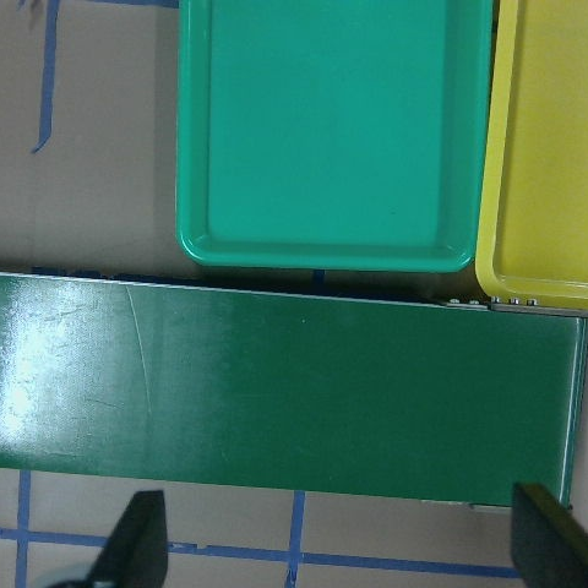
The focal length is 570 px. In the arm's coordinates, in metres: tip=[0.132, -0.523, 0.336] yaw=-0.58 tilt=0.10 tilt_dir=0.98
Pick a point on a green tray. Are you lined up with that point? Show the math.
Green tray: pixel (332, 115)
Where the gripper would land: (309, 366)
Gap right in the image ≈ 0.025 m
Gap up in the image ≈ 0.206 m
Image right, in the arm's axes = (cos(yaw), sin(yaw)) = (cos(-0.58), sin(-0.58)) = (0.836, -0.548)
Image up, in the arm's axes = (-sin(yaw), cos(yaw)) = (0.548, 0.836)
Move = gap right * image right + gap up * image up = 0.025 * (0.836, -0.548) + 0.206 * (0.548, 0.836) = (0.134, 0.159) m
New position = tip + move = (0.132, -0.523) + (0.134, 0.159) = (0.266, -0.364) m
Length of the move = sqrt(0.134^2 + 0.159^2) = 0.208 m
Lined up (within 0.02 m)? 0.208 >= 0.02, so no
